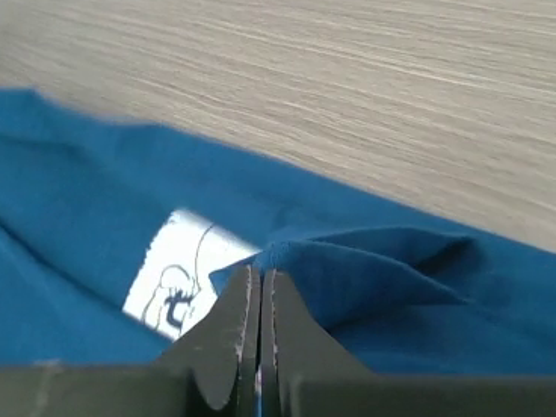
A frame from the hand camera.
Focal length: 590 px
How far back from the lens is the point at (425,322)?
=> Its depth is about 0.317 m.
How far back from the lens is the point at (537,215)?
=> Its depth is about 0.334 m.
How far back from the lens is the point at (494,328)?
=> Its depth is about 0.307 m.
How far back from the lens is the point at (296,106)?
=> Its depth is about 0.439 m.
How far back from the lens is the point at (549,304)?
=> Its depth is about 0.306 m.
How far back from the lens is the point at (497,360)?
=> Its depth is about 0.298 m.
